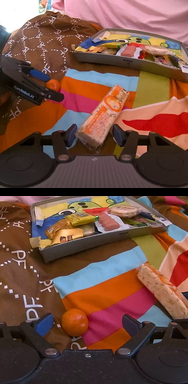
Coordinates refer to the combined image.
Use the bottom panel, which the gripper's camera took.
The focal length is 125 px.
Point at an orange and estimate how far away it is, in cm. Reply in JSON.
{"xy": [74, 324], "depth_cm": 14.5}
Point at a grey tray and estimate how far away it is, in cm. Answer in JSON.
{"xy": [86, 246], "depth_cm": 22.5}
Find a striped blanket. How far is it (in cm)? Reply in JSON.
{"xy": [102, 291], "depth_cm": 18.9}
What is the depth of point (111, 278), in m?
0.203
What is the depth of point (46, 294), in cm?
18.1
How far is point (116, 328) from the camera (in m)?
0.163
